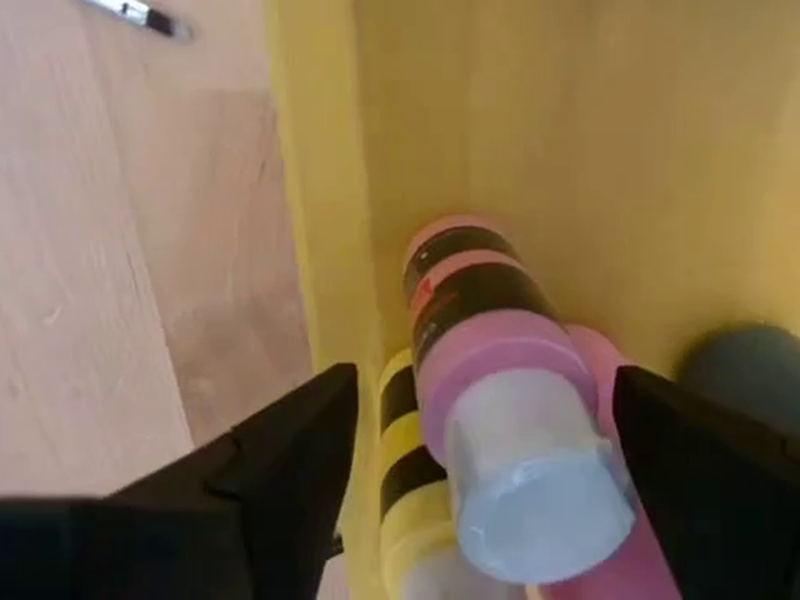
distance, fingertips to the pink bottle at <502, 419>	2.7 centimetres
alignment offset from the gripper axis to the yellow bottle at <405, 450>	1.9 centimetres to the left, 2.4 centimetres down
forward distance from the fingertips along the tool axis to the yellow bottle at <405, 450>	1.2 centimetres
